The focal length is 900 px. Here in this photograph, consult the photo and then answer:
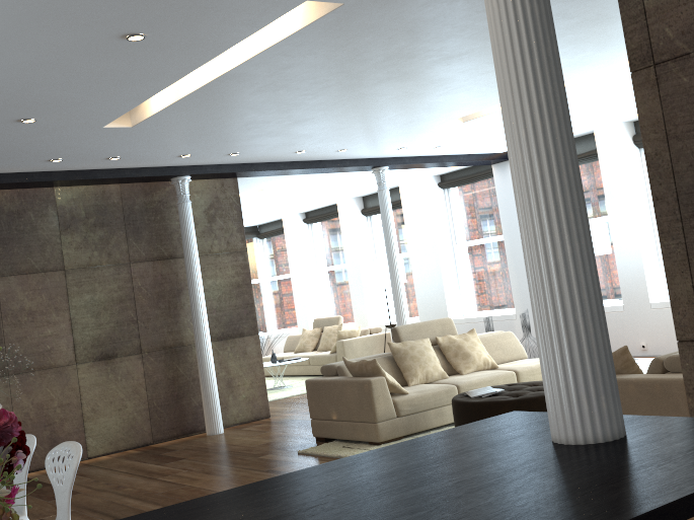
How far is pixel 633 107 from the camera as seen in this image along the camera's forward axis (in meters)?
10.7

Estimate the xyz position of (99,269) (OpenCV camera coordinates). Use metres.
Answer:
(-2.68, 0.10, 9.60)

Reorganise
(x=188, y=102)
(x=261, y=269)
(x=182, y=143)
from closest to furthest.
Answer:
1. (x=188, y=102)
2. (x=182, y=143)
3. (x=261, y=269)

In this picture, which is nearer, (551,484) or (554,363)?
(551,484)

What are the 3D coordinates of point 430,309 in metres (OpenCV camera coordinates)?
(1.34, 0.80, 14.81)

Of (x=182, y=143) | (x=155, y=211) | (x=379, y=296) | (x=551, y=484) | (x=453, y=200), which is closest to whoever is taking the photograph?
(x=551, y=484)

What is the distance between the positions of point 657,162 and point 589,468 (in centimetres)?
176

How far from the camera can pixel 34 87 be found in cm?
581

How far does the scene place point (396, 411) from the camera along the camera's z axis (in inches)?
312

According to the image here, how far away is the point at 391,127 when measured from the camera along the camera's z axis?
9472mm

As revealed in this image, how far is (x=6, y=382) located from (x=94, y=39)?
197 inches

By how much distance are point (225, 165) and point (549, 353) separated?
27.2 ft

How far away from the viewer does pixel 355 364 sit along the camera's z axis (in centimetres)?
806

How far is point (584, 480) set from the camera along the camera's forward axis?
6.08 ft

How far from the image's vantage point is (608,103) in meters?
10.1

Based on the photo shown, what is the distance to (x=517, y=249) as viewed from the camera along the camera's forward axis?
13235 millimetres

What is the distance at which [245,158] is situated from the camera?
10.1 m

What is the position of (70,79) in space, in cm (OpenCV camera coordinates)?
(-181, -118, 575)

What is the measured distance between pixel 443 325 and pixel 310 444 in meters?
1.92

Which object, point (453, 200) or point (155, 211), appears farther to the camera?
point (453, 200)

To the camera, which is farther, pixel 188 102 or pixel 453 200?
pixel 453 200

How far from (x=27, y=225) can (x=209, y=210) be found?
218 centimetres

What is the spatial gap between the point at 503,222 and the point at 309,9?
27.7 ft
